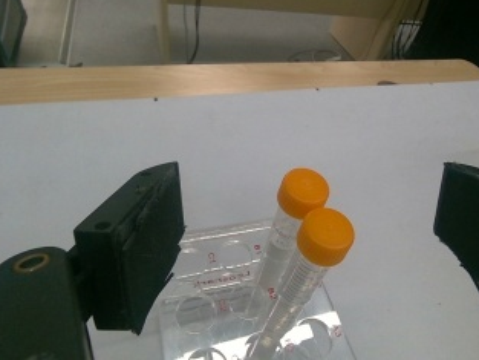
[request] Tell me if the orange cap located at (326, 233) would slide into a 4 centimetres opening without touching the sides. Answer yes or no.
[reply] Yes.
